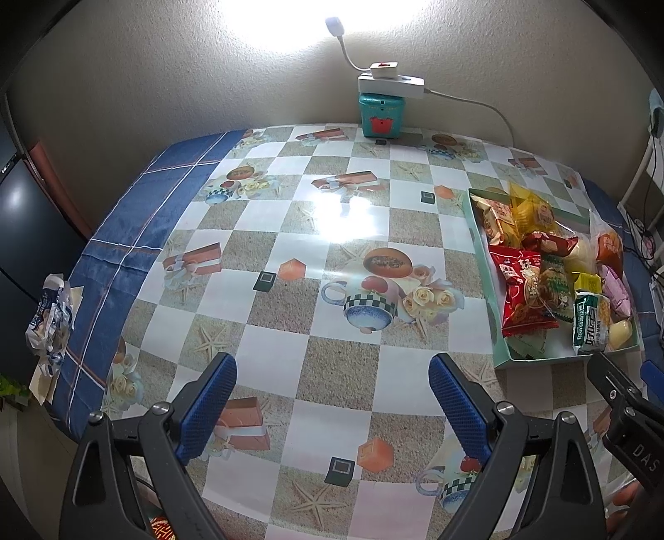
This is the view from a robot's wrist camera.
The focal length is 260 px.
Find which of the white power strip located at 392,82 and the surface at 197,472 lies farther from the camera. The white power strip located at 392,82
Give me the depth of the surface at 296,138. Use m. ~0.451 m
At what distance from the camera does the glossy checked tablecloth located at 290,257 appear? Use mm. ~290 mm
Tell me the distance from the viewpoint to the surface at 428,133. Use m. ~0.433 m
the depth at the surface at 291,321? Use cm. ~24.9 cm
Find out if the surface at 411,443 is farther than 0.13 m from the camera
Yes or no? Yes
